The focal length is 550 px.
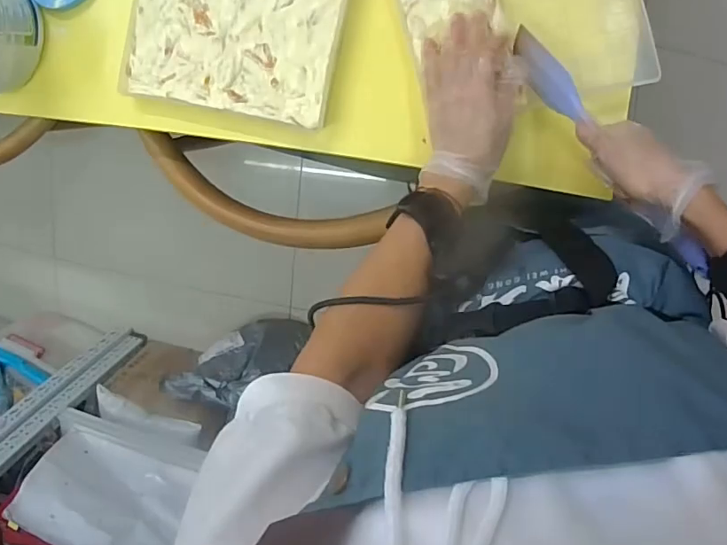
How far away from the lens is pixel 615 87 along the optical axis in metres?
0.487

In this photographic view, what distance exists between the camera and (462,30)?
0.457 m

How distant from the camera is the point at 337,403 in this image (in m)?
0.319

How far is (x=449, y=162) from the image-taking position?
450 mm

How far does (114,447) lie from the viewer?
109.7 cm

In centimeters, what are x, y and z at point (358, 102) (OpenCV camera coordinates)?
(-0.5, -17.0, 52.6)

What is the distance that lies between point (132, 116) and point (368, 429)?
0.478m

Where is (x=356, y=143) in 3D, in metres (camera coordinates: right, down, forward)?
(-0.007, -0.130, 0.540)

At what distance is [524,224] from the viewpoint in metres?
0.470

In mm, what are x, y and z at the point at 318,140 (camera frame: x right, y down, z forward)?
(-46, -134, 543)

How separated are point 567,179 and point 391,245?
0.732 ft

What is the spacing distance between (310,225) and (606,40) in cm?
38.6

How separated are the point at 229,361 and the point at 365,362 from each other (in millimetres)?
1008

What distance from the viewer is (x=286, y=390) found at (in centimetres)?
31.5

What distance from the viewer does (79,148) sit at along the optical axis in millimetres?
1517

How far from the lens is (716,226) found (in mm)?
333
